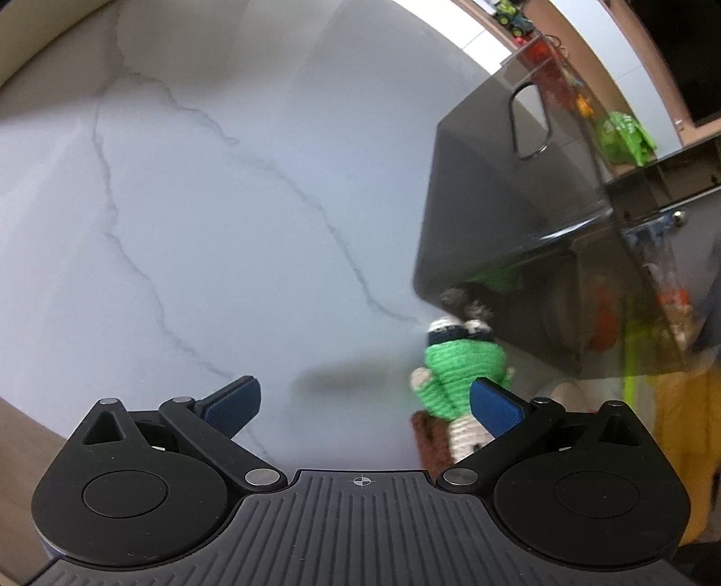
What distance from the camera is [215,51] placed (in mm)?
172

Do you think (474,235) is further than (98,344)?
Yes

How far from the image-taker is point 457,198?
22.0 cm

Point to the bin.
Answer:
[496,203]

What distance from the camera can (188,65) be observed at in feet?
0.52

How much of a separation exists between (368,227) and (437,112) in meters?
0.18

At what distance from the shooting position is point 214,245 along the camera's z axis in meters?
0.16

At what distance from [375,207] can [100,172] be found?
0.18m

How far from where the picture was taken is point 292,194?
0.19 meters

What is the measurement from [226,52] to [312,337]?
0.716ft

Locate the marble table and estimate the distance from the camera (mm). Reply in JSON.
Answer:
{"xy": [203, 226], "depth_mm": 156}

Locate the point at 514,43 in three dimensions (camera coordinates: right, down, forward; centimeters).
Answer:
(79.6, -141.0, 122.9)

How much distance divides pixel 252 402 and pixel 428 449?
12.4 cm

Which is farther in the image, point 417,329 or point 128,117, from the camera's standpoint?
point 417,329

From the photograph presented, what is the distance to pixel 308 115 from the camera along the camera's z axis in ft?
0.68

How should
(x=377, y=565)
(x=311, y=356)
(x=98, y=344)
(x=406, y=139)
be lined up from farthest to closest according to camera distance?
1. (x=406, y=139)
2. (x=311, y=356)
3. (x=98, y=344)
4. (x=377, y=565)

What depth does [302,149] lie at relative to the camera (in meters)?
0.20

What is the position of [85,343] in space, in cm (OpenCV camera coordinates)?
(-13.1, 1.7, 11.4)

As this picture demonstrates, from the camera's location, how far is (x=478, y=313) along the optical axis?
23.5cm
